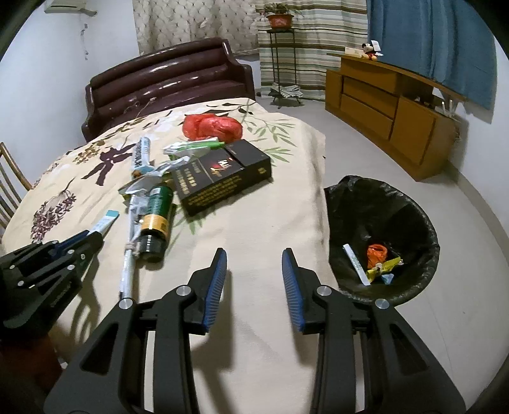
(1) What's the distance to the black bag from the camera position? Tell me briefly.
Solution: 339mm from the camera.
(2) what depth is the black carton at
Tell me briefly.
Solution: 168mm from the camera.
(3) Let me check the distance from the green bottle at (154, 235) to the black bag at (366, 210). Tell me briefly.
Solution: Approximately 358mm.
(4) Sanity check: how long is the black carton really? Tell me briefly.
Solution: close to 85mm
